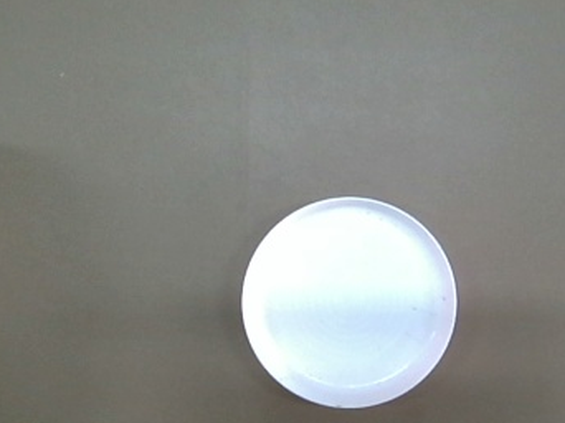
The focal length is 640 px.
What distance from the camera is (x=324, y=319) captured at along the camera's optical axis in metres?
0.564

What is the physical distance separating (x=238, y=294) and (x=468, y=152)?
0.777 ft

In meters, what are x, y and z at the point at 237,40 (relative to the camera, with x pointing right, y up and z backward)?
(-0.036, 0.143, -0.564)

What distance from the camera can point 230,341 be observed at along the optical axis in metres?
0.575

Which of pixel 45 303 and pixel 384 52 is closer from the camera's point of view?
pixel 384 52

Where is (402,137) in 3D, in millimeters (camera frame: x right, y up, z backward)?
(104, 63, -553)

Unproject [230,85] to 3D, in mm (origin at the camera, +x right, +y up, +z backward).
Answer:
(-42, 106, -566)

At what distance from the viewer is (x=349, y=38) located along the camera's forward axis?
1.820 feet

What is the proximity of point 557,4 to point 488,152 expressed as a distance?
0.137m

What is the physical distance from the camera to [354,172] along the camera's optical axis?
55.9 centimetres

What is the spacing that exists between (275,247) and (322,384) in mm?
130

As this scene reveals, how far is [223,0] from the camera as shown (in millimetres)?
564

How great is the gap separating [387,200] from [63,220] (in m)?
0.283

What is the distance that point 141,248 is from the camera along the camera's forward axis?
58.0 cm

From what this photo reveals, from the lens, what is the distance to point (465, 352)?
55.3 centimetres

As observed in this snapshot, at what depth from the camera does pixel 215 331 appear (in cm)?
57.6

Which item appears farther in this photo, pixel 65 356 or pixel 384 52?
pixel 65 356

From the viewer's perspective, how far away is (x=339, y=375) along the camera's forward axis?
1.843 feet

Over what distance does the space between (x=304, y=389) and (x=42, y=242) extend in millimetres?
264

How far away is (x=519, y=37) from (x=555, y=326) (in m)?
0.255
